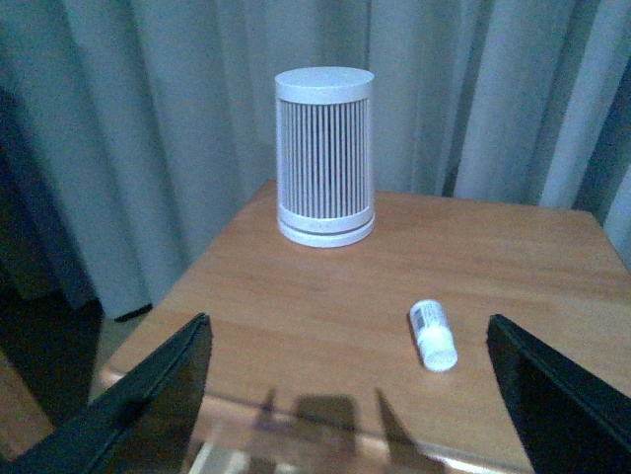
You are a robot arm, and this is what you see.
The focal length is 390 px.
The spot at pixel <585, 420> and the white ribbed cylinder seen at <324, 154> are 373 mm apart.
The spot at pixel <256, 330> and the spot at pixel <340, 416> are 113 mm apart.
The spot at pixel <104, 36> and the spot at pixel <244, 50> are 229 mm apart.
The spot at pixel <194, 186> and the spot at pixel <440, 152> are 446 mm apart.
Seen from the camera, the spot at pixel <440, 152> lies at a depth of 607 mm.
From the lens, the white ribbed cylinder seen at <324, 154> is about 419 mm away.
